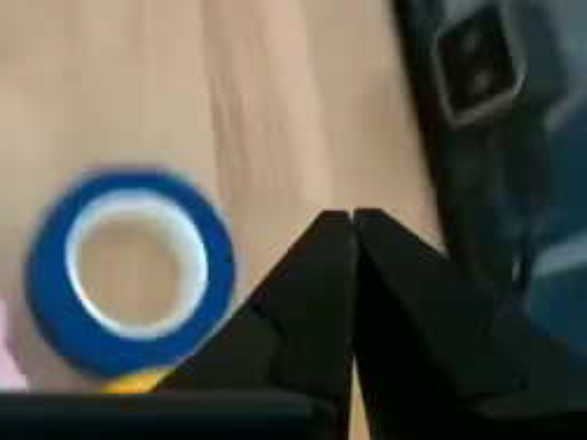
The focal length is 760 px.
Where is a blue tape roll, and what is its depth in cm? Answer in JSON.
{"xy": [111, 347], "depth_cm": 22.7}
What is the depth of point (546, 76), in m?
0.304
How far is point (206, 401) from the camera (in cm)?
3.6
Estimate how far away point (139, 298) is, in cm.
25.5
